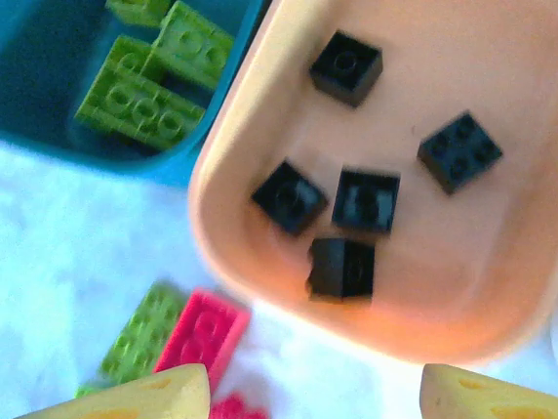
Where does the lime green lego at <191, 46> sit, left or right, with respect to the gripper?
Left.
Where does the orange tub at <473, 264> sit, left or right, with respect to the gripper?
Right.
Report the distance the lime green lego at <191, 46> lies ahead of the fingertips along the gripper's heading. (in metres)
0.184 metres.
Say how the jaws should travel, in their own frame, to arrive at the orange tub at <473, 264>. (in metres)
0.088 metres to the right, 0.031 metres down and 0.113 metres forward.
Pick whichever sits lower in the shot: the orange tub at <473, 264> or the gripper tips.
The gripper tips.
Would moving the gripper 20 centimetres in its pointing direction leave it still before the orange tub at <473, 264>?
No.
